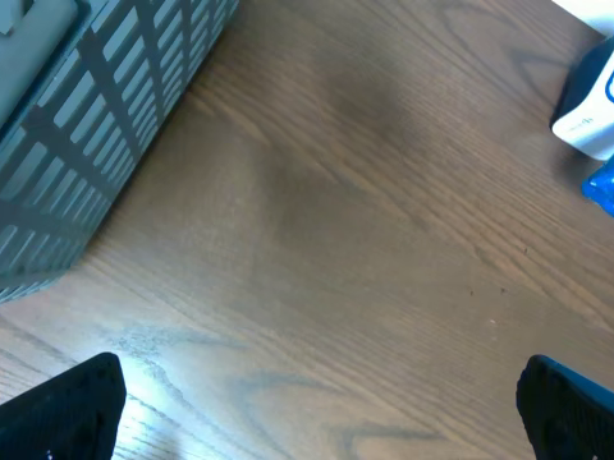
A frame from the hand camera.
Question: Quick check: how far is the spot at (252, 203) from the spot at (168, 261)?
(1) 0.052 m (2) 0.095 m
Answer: 2

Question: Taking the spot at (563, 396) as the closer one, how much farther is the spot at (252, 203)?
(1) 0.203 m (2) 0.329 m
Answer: 2

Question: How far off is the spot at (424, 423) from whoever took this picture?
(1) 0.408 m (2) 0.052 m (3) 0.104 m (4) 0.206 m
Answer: 1

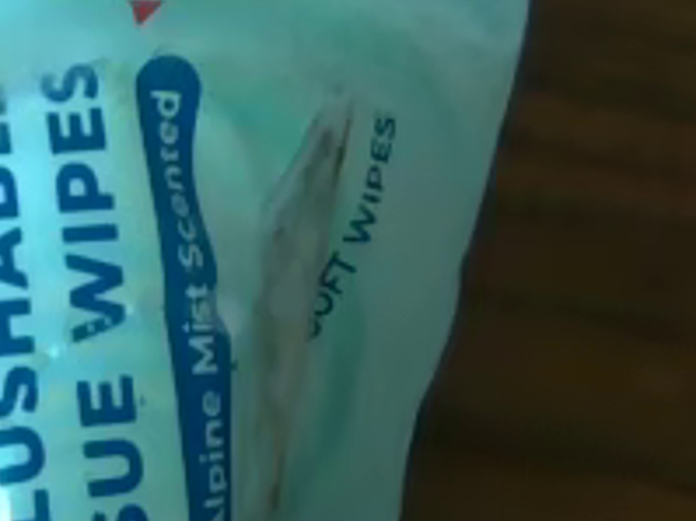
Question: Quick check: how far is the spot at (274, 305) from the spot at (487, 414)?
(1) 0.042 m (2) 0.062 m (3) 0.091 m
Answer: 1

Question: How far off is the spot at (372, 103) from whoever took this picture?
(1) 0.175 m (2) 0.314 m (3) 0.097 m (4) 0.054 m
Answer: 3

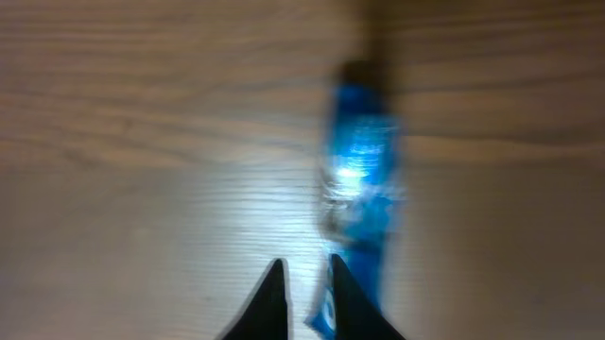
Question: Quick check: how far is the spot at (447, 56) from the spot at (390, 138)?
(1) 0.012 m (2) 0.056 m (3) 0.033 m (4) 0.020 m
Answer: 2

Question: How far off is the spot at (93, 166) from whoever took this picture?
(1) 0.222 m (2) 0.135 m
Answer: 1

